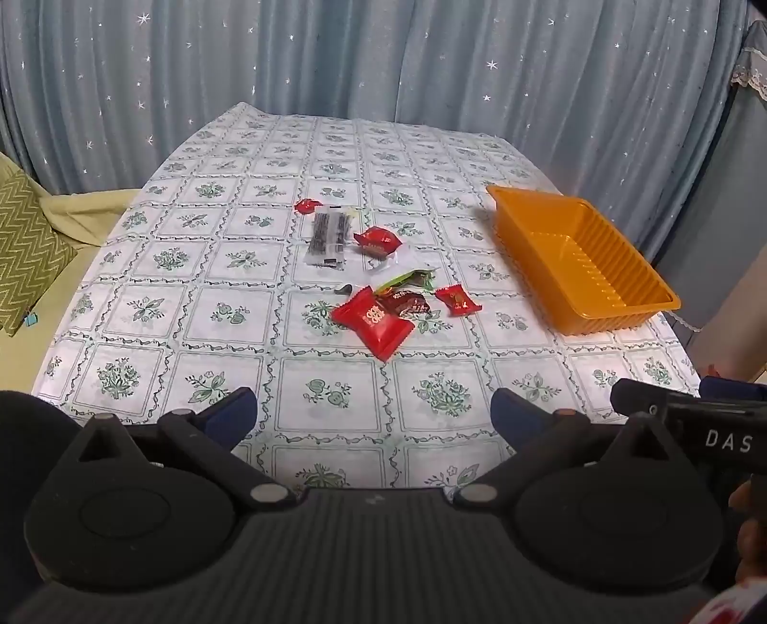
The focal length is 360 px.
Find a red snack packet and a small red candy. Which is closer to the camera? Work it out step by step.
Red snack packet: pixel (382, 330), depth ≈ 32.7 cm
Small red candy: pixel (377, 241), depth ≈ 40.4 cm
Comparison: 32.7 < 40.4
Closer to the camera: red snack packet
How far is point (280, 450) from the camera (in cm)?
25.1
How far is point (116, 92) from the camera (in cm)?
70.5
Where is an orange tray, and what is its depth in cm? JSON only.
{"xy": [589, 278], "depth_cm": 46.6}
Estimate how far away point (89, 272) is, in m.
0.360
